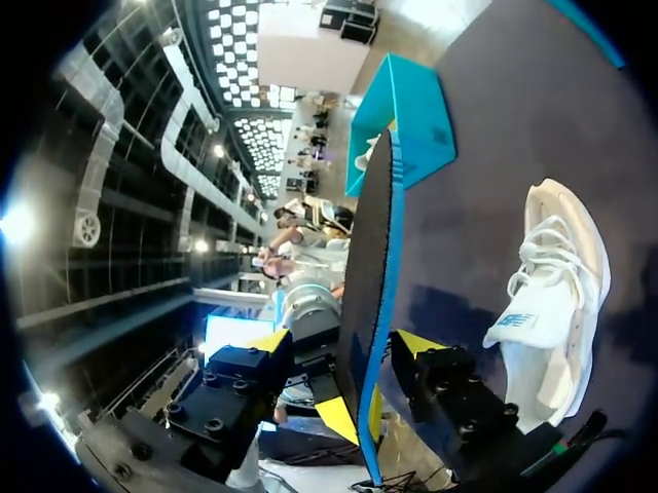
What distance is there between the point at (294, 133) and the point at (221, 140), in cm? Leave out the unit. 285.2
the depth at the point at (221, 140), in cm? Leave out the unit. 632.1
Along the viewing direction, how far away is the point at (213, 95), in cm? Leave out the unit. 482.8
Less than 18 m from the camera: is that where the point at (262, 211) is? yes
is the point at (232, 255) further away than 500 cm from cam yes
